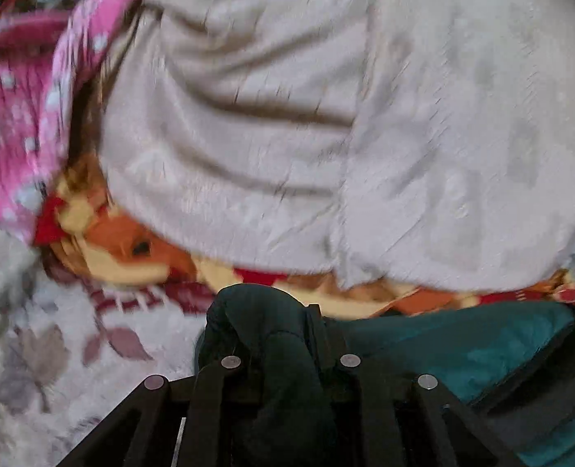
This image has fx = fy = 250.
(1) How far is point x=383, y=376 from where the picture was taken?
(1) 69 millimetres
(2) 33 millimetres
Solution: (1)
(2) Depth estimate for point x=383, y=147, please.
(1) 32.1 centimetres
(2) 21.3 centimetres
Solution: (1)
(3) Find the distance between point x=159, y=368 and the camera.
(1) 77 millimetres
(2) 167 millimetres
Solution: (2)
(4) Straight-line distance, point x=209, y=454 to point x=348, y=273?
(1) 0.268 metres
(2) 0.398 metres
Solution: (1)
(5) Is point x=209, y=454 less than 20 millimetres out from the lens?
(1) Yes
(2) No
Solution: (2)
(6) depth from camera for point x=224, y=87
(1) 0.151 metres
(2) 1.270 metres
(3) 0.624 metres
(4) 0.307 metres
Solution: (4)
